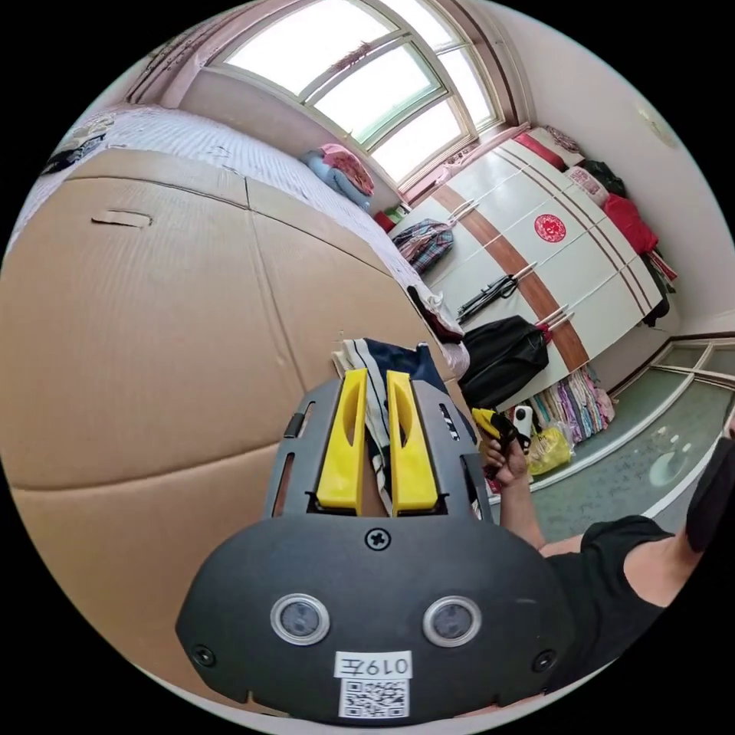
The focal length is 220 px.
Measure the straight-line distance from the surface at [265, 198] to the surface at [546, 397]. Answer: About 2.85 m.
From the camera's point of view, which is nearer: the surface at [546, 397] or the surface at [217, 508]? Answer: The surface at [217, 508].
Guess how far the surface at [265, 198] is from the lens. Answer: About 0.54 m.
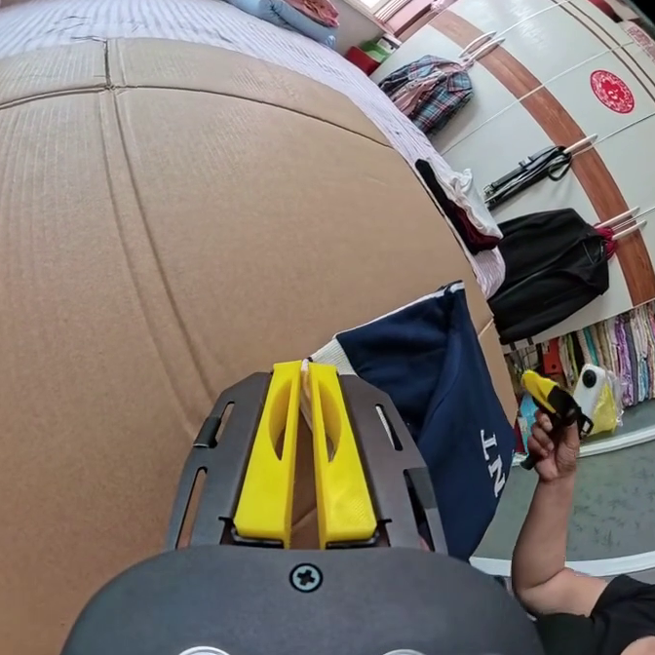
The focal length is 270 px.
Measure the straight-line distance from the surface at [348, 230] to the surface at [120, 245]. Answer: About 0.30 m.
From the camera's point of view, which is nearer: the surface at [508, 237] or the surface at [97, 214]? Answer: The surface at [97, 214].
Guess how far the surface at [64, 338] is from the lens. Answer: About 0.13 m.
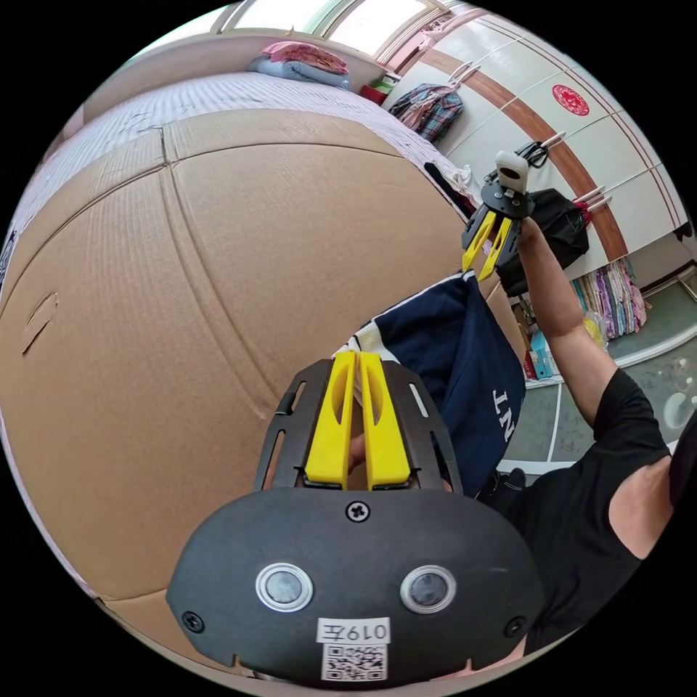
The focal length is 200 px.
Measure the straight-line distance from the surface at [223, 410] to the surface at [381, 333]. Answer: About 0.19 m.
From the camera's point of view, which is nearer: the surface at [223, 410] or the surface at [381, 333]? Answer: The surface at [223, 410].
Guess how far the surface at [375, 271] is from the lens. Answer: About 0.31 m.
